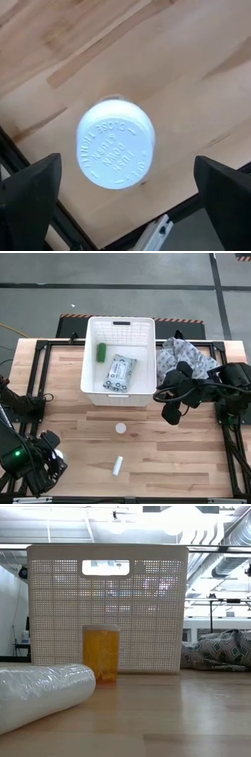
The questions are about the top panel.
| fingers to the upright white bottle @ (115, 153) forward along the gripper's axis | 3.8 centimeters |
| the upright white bottle @ (115, 153) left-right offset from the gripper axis | Left: 0.7 centimeters |
